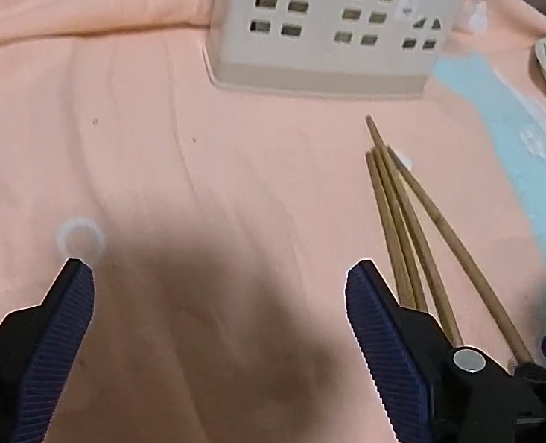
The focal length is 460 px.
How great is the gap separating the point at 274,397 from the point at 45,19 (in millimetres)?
305

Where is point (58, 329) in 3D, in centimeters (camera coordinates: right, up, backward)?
(-4.6, -2.5, -9.1)

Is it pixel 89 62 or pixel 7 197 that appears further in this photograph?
pixel 89 62

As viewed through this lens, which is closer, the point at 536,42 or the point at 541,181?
the point at 541,181

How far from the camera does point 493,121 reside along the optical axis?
39.0cm

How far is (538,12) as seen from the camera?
516mm

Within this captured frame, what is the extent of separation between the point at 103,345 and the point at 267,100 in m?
0.21

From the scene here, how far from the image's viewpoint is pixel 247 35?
0.29 metres

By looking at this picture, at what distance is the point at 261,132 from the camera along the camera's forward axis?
0.30 meters

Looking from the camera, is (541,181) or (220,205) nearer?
(220,205)

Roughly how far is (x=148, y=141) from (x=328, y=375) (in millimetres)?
171

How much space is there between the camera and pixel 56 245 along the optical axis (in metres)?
0.21

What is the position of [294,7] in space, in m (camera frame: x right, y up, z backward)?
(0.017, 0.140, -0.280)

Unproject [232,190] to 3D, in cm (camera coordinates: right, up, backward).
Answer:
(-2.3, 1.8, -26.3)

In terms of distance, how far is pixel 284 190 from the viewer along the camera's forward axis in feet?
0.90

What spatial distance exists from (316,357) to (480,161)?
0.23 m

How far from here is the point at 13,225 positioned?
8.26 inches

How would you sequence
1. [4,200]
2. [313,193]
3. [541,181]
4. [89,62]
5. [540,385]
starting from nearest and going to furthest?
[540,385]
[4,200]
[313,193]
[89,62]
[541,181]

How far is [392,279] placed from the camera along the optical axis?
0.25m

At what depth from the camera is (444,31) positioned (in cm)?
33.2

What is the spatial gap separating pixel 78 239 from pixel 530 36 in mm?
585

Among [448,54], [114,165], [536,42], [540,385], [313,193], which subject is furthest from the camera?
[536,42]

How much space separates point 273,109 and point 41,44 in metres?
0.18
